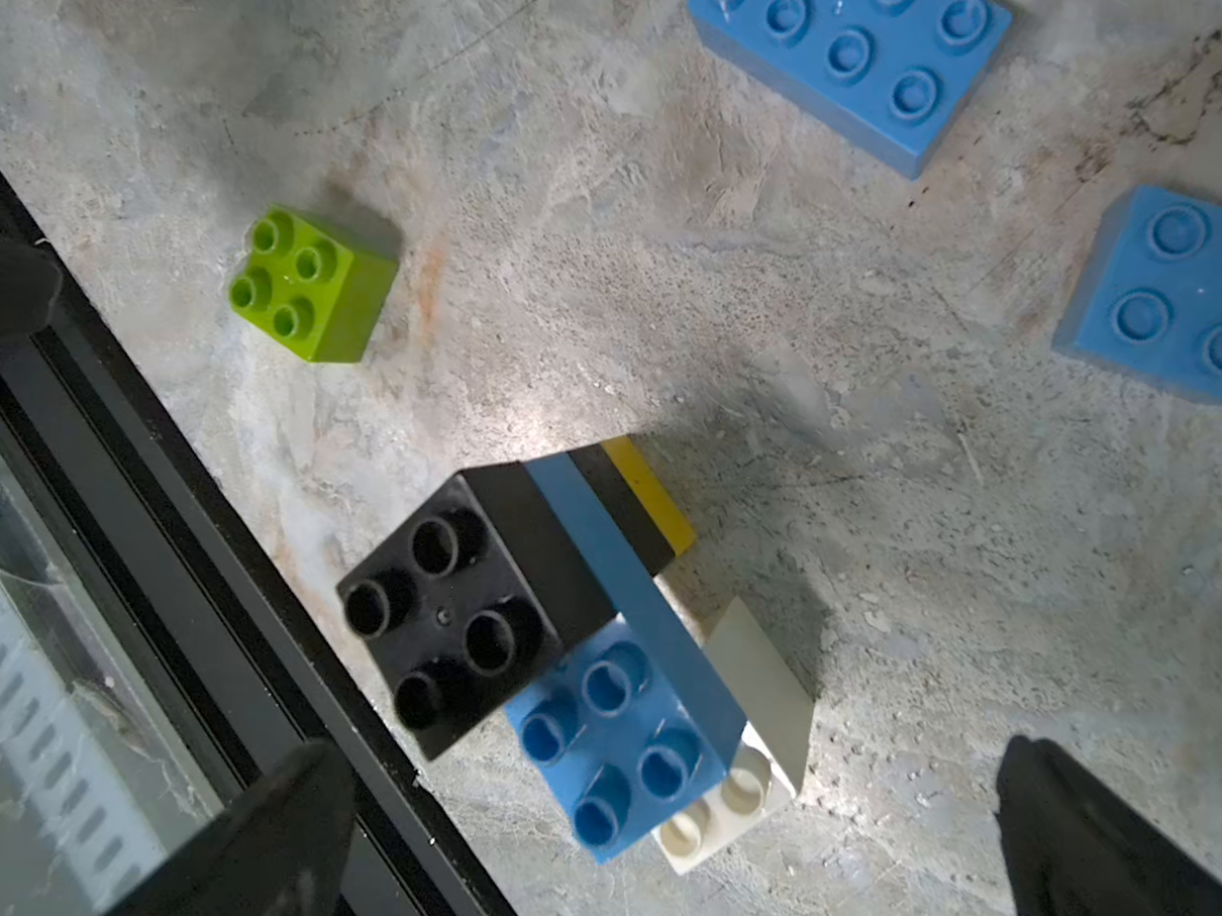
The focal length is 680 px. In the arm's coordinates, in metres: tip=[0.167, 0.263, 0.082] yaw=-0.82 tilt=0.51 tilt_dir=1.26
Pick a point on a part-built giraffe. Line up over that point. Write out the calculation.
Part-built giraffe: at (578, 631)
Going straight down, the gripper lands at: (706, 689)
Offset right in the image ≈ -0.019 m
Offset up in the image ≈ 0.012 m
Image right, in the arm's axes = (cos(yaw), sin(yaw)) = (cos(-0.82), sin(-0.82)) = (0.682, -0.731)
Image up, in the arm's axes = (-sin(yaw), cos(yaw)) = (0.731, 0.682)
Move = offset right × image right + offset up × image up = -0.019 × (0.682, -0.731) + 0.012 × (0.731, 0.682) = (-0.004, 0.022) m
New position = tip + move = (0.167, 0.263) + (-0.004, 0.022) = (0.163, 0.285) m
Distance to move = √((-0.004)² + 0.022²) = 0.022 m
Lined up already (within 0.02 m)? 0.022 ≥ 0.02, so no
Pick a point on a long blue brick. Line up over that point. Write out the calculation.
Long blue brick: at (849, 22)
Going straight down, the gripper lands at: (706, 689)
Offset right in the image ≈ 0.023 m
Offset up in the image ≈ 0.121 m
Image right, in the arm's axes = (cos(yaw), sin(yaw)) = (cos(-0.82), sin(-0.82)) = (0.682, -0.731)
Image up, in the arm's axes = (-sin(yaw), cos(yaw)) = (0.731, 0.682)
Move = offset right × image right + offset up × image up = 0.023 × (0.682, -0.731) + 0.121 × (0.731, 0.682) = (0.104, 0.066) m
New position = tip + move = (0.167, 0.263) + (0.104, 0.066) = (0.271, 0.329) m
Distance to move = √(0.104² + 0.066²) = 0.123 m
Lined up already (within 0.02 m)? 0.123 ≥ 0.02, so no
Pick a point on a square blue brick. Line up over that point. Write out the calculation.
Square blue brick: at (1187, 294)
Going straight down, the gripper lands at: (706, 689)
Offset right in the image ≈ 0.085 m
Offset up in the image ≈ 0.068 m
Image right, in the arm's axes = (cos(yaw), sin(yaw)) = (cos(-0.82), sin(-0.82)) = (0.682, -0.731)
Image up, in the arm's axes = (-sin(yaw), cos(yaw)) = (0.731, 0.682)
Move = offset right × image right + offset up × image up = 0.085 × (0.682, -0.731) + 0.068 × (0.731, 0.682) = (0.108, -0.016) m
New position = tip + move = (0.167, 0.263) + (0.108, -0.016) = (0.275, 0.247) m
Distance to move = √(0.108² + (-0.016)²) = 0.109 m
Lined up already (within 0.02 m)? 0.109 ≥ 0.02, so no
